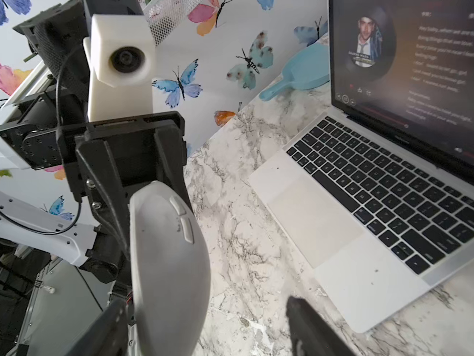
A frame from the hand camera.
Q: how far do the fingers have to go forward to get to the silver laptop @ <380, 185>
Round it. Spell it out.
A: Twenty-four centimetres
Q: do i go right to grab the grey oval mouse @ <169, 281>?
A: No
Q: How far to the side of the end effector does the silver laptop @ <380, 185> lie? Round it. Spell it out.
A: Twenty-five centimetres right
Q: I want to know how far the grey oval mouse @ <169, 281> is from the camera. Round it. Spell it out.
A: Eleven centimetres
